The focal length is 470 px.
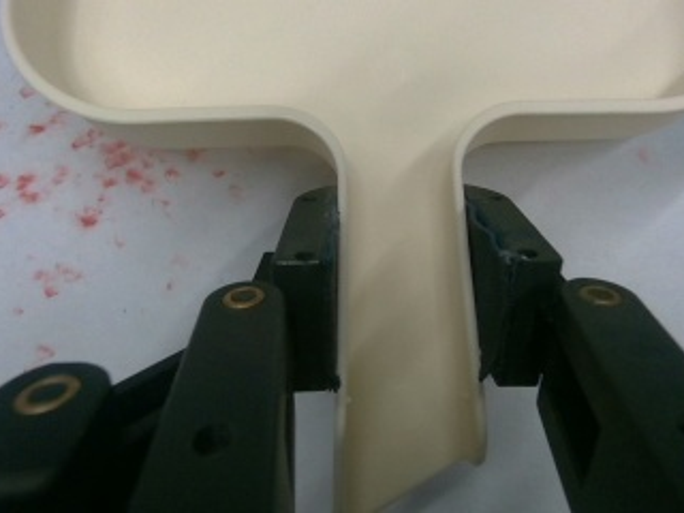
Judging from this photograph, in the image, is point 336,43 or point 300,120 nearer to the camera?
point 300,120

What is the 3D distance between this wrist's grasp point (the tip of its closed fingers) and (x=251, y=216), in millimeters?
42

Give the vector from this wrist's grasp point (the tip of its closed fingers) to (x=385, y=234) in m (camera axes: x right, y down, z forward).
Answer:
(-0.002, 0.000, -0.004)

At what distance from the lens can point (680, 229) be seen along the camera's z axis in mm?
116

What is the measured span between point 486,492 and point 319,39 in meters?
0.121

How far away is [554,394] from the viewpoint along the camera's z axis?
0.070 meters

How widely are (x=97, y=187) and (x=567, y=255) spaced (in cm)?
12.9

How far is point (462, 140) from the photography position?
0.305 feet

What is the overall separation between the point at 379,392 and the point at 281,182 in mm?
63

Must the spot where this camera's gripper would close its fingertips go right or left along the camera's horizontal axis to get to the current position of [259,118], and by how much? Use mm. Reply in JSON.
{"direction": "left", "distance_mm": 28}

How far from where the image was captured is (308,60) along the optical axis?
115 mm

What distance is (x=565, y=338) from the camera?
66 millimetres

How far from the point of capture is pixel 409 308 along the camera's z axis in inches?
3.92

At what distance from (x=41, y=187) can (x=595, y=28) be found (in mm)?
152

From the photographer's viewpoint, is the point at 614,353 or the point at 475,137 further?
the point at 475,137

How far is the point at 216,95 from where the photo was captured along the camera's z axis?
11.5cm

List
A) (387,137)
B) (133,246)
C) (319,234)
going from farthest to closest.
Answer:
(133,246) → (387,137) → (319,234)

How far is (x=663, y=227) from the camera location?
116 mm

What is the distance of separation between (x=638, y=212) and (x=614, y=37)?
4.5 centimetres

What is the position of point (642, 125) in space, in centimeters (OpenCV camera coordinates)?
(6.4, -2.8, 9.5)

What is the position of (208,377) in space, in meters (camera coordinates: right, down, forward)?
(-0.016, 0.014, 0.056)

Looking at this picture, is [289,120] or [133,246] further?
[133,246]

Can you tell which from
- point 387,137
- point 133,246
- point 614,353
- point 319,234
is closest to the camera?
point 614,353

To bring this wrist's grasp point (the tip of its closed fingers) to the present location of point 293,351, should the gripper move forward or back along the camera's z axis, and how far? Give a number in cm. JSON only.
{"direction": "back", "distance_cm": 3.2}

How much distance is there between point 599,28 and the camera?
0.362 feet

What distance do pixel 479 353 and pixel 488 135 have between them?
46mm

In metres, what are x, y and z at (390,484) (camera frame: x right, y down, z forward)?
(0.010, 0.046, 0.092)
